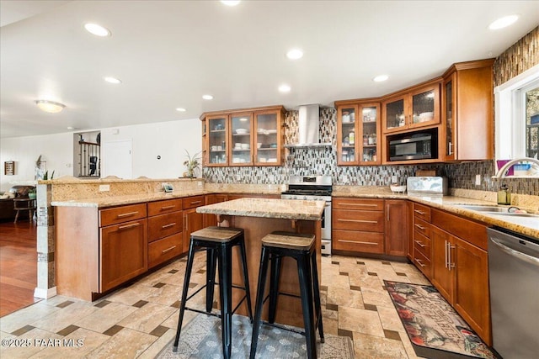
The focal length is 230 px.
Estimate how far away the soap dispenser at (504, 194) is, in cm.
207.2
